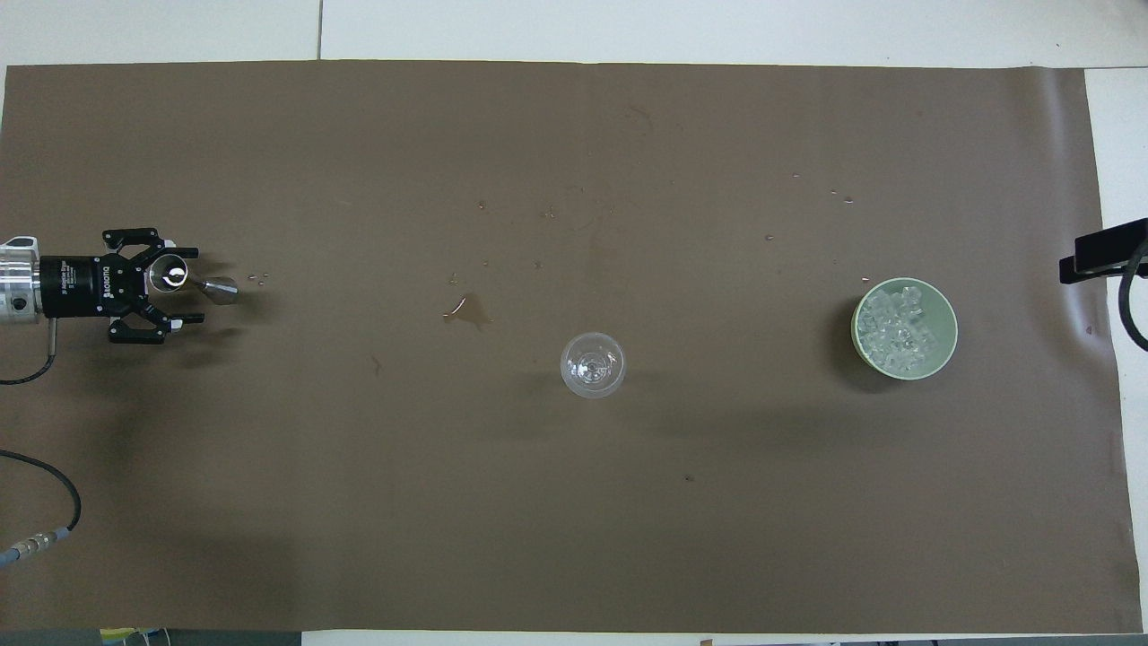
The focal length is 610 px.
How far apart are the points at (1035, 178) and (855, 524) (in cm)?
55.9
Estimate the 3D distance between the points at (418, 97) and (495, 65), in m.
0.121
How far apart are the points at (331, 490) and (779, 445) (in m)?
0.613
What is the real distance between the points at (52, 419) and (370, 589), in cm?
50.0
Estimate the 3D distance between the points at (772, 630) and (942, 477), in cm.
31.0
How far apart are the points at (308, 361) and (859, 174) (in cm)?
81.9
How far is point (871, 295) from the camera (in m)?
0.837
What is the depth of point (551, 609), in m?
0.814
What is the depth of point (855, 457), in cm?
84.0
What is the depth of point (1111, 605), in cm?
81.2
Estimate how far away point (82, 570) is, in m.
0.816
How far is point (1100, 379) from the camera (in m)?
0.844
